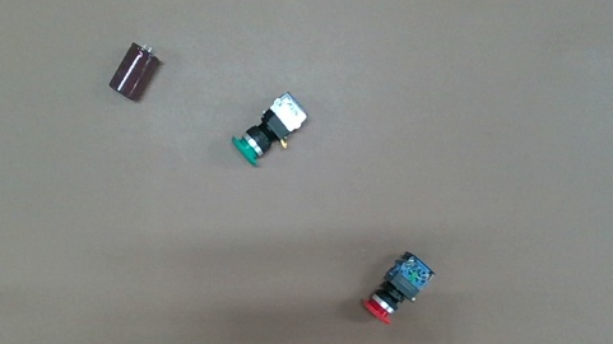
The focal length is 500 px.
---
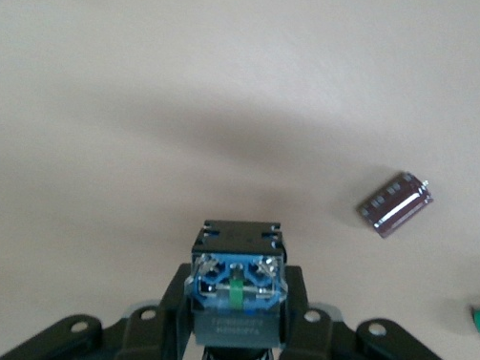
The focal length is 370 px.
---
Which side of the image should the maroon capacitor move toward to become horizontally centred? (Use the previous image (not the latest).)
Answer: right
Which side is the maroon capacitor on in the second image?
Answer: right
